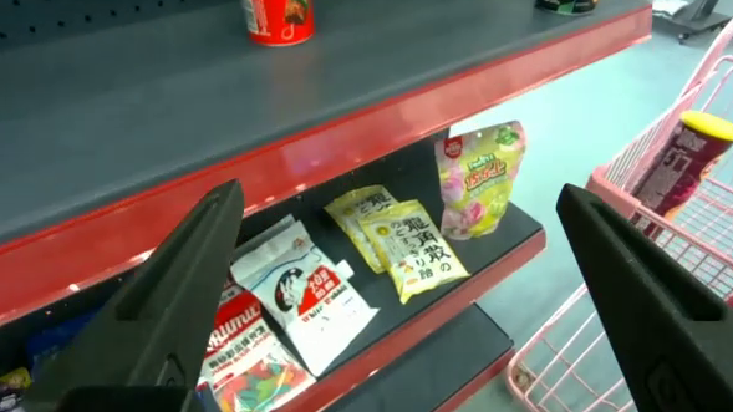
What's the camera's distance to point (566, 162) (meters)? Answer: 1.773 m
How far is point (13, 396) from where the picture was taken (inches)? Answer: 21.4 in
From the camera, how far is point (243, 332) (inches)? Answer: 22.5 in
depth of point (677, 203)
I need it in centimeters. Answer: 54.6 cm
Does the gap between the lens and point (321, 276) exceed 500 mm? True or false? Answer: true
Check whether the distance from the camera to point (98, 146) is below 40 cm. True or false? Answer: true
